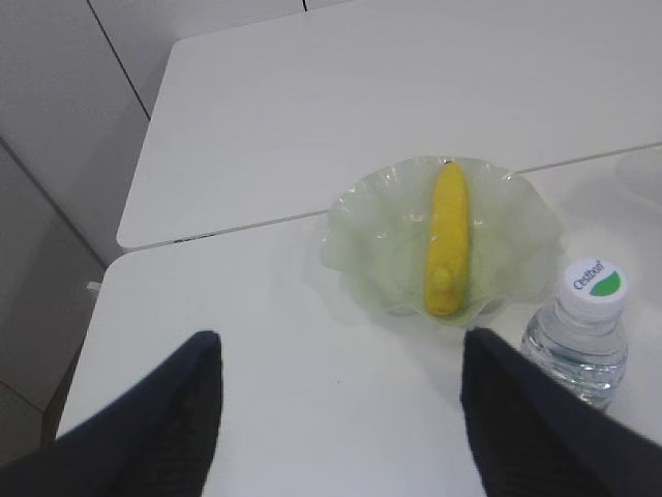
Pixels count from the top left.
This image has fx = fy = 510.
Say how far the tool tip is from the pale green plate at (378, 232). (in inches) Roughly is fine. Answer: 17
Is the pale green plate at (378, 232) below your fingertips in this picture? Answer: no
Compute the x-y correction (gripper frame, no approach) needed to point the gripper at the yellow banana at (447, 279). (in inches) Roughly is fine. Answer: right 3 / down 4
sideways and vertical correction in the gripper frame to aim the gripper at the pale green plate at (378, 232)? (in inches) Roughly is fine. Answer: right 2 / down 5
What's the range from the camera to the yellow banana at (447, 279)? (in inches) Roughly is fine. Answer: 15
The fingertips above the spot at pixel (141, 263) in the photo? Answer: no
